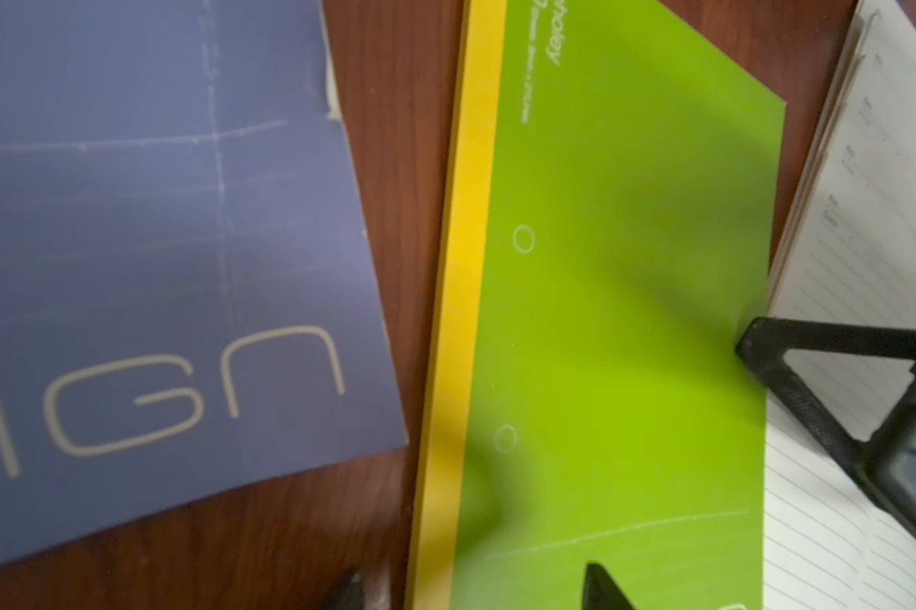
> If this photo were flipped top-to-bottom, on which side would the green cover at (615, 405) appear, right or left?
right
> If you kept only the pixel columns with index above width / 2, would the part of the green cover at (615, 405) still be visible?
yes
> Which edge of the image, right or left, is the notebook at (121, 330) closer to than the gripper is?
left
